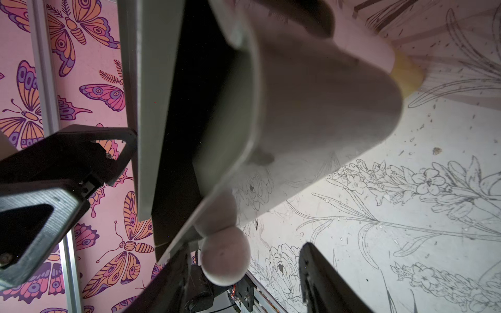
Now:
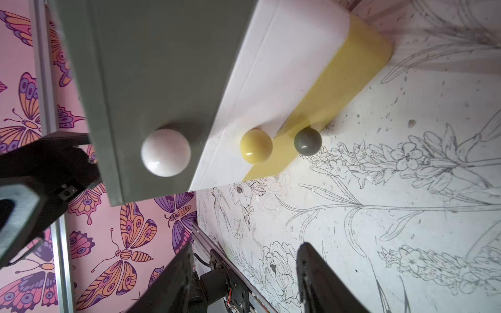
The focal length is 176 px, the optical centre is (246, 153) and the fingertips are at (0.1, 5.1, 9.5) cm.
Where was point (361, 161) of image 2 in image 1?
[380, 180]
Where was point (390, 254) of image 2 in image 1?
[403, 269]
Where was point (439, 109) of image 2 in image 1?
[467, 141]
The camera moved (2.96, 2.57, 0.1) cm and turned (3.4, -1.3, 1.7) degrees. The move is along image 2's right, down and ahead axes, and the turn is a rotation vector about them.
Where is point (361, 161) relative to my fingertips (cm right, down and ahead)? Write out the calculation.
Match in image 1: (380, 180)
Lens distortion: small
Corrected for the turn = (380, 180) rotated by (-3.4, 1.3, -1.7) degrees = (389, 187)
Parallax in x = 389 − 361 = 28 px
Pixels from centre = 389 − 246 = 143 px
Depth = (focal length × move right − pixels from centre × move ahead) ÷ parallax = (176 × 2.96 − 143 × 0.1) ÷ 28 = (520.96 − 14.3) ÷ 28 = 506.66 ÷ 28 = 18.1 cm
Right of the camera = (x − centre x) × depth ÷ focal length = (361 − 246) × 18.1 ÷ 176 = 11.8 cm
Down from the camera = (y − centre y) × depth ÷ focal length = (161 − 153) × 18.1 ÷ 176 = 0.8 cm
From the fingertips = (right, down, depth) − fingertips = (11.8, 0.8, 18.1) − (0.1, 5.1, 9.5) = (11.7, -4.3, 8.6) cm
Would closing now pinch that exact spot? no
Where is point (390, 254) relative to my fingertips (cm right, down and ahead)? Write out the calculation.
Match in image 1: (403, 269)
Lens distortion: small
Corrected for the turn = (403, 269) rotated by (-3.4, 1.3, -1.7) degrees = (421, 282)
Parallax in x = 421 − 390 = 31 px
Pixels from centre = 421 − 246 = 175 px
Depth = (focal length × move right − pixels from centre × move ahead) ÷ parallax = (176 × 2.96 − 175 × 0.1) ÷ 31 = (520.96 − 17.5) ÷ 31 = 503.46 ÷ 31 = 16.2 cm
Right of the camera ≈ 13.3 cm
Down from the camera ≈ 8.7 cm
From the fingertips = (right, down, depth) − fingertips = (13.3, 8.7, 16.2) − (0.1, 5.1, 9.5) = (13.2, 3.6, 6.7) cm
Would closing now pinch that exact spot? no
